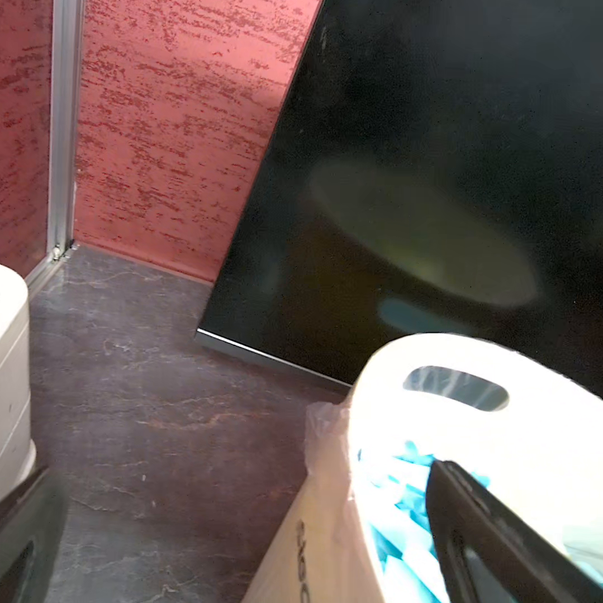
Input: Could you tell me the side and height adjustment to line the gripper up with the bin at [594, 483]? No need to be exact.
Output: right 248 mm; down 161 mm
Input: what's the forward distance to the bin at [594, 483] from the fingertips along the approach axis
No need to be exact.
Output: 111 mm
